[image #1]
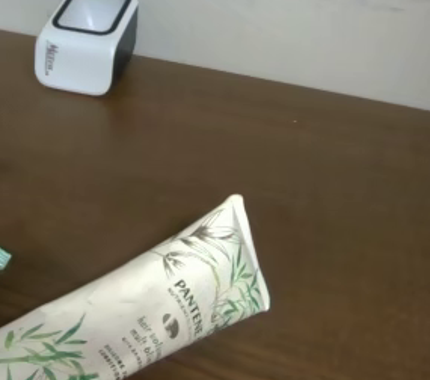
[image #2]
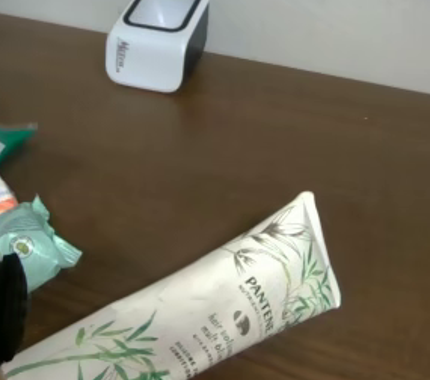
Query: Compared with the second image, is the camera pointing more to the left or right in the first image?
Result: right
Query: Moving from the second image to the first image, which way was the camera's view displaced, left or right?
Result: right
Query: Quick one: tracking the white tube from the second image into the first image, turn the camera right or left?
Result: left
